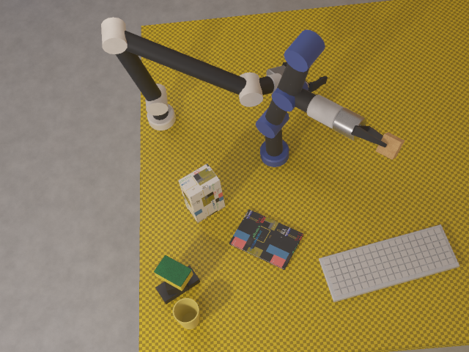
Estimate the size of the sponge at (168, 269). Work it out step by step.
Actual size ≈ 9.2 cm
Opposite edges: (158, 264), (188, 280)
Size in the image = √((188 − 158)² + (280 − 264)²) = 34 px
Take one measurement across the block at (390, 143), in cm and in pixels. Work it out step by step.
Actual size ≈ 5.2 cm
Opposite edges: (385, 155), (394, 136)
Size in the image = √((394 − 385)² + (155 − 136)²) = 21 px
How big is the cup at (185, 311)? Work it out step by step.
Actual size ≈ 7.7 cm
Opposite edges: (185, 298), (185, 328)
Size in the image = 328 − 298 = 30 px
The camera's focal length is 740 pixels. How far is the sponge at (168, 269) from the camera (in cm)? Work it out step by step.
Depth = focal length × actual size ÷ size in the image = 740 × 9.2 ÷ 34 = 200.2 cm
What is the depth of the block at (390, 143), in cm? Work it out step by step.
Depth = focal length × actual size ÷ size in the image = 740 × 5.2 ÷ 21 = 183.2 cm
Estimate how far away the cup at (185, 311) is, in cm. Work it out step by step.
Depth = focal length × actual size ÷ size in the image = 740 × 7.7 ÷ 30 = 189.9 cm
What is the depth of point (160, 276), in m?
1.977
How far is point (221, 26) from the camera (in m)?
2.508
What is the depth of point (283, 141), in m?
2.219
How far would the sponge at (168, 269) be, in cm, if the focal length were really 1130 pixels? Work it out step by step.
Depth = focal length × actual size ÷ size in the image = 1130 × 9.2 ÷ 34 = 305.8 cm
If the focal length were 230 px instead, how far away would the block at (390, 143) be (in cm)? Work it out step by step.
Depth = focal length × actual size ÷ size in the image = 230 × 5.2 ÷ 21 = 57.0 cm
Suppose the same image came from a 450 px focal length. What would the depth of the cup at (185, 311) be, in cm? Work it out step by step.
Depth = focal length × actual size ÷ size in the image = 450 × 7.7 ÷ 30 = 115.5 cm
